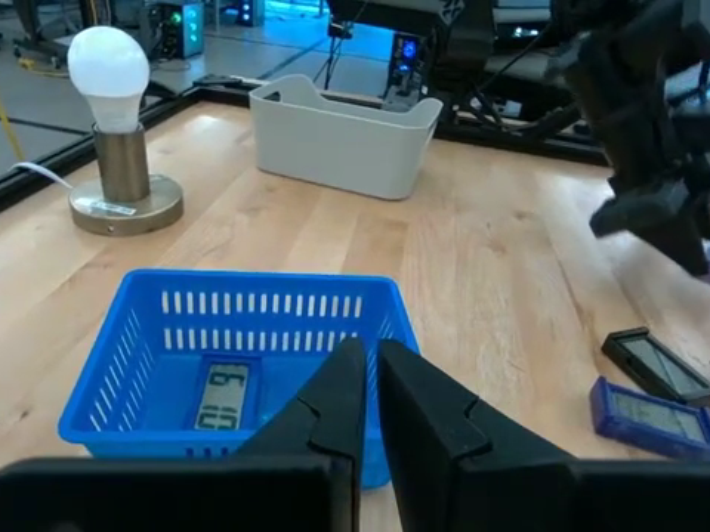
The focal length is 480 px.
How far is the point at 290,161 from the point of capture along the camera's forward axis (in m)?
0.52

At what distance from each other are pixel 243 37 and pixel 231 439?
18.805ft

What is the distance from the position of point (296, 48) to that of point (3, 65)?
2.59m

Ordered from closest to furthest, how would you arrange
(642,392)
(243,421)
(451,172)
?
(243,421)
(642,392)
(451,172)

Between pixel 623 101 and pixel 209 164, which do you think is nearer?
pixel 623 101

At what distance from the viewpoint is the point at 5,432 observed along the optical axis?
0.23 m

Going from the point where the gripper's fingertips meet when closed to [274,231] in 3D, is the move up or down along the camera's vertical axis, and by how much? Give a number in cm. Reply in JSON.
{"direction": "up", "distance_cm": 5.2}

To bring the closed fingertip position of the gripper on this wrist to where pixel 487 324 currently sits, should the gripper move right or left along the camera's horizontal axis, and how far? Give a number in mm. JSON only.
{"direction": "right", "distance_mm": 94}

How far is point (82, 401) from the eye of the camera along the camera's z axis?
189 millimetres

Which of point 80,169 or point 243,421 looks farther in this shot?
point 80,169

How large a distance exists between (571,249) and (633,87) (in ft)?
0.51

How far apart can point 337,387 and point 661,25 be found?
368 mm

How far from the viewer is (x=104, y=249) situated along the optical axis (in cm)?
37.5

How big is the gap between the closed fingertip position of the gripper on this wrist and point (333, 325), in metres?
0.19

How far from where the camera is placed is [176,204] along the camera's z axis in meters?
0.42

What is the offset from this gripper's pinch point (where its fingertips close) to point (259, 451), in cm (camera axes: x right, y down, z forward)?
(-1.5, 0.3, -5.1)

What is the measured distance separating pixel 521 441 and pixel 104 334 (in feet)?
0.69

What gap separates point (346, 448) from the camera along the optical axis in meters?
0.06

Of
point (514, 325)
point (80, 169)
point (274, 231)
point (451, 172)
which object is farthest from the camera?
point (451, 172)

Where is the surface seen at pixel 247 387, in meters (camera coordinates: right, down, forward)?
(-0.062, 0.070, 0.270)

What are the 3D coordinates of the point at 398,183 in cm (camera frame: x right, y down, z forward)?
(4.5, -8.5, 50.4)

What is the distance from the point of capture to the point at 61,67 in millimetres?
3657

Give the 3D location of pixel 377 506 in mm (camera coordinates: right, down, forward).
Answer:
(11, 116, 230)

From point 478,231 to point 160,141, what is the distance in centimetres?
39.3

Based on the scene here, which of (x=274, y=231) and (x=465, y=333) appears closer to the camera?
(x=465, y=333)

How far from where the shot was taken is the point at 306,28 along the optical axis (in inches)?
199.05

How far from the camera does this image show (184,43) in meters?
4.39
